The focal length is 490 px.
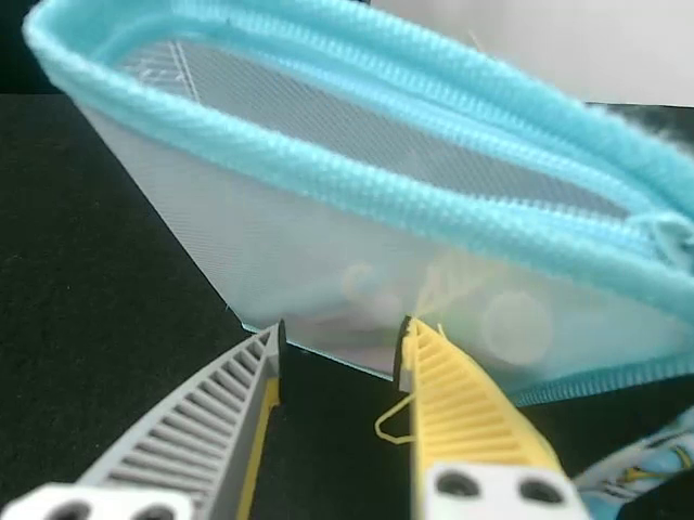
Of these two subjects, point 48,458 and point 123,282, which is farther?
point 123,282

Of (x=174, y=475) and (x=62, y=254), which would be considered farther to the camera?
(x=62, y=254)

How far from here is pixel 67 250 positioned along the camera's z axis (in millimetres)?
321

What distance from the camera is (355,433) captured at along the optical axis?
0.25 m

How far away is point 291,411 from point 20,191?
0.26m

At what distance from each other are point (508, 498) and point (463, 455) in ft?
0.06

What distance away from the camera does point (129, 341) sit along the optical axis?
27.8cm

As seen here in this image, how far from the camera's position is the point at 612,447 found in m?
0.26

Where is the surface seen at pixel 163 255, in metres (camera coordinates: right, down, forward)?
(-0.113, 0.001, 0.324)

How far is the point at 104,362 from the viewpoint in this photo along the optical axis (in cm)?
26.8

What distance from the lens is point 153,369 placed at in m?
0.27

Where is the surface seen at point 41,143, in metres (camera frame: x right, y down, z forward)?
(-0.233, -0.088, 0.394)

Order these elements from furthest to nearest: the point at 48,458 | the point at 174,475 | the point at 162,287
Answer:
the point at 162,287 → the point at 48,458 → the point at 174,475

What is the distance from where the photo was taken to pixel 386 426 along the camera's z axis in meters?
0.25

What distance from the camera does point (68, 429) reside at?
0.24 meters

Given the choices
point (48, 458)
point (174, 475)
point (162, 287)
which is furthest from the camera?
point (162, 287)

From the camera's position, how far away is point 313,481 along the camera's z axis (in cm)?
23.4

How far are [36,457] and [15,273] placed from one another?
0.12 m

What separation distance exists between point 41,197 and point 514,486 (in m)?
0.37

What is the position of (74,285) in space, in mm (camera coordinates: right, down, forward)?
(-159, 19, 302)

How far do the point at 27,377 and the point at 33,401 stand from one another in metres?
0.02

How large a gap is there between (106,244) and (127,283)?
0.04m

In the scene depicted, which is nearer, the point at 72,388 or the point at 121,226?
the point at 72,388
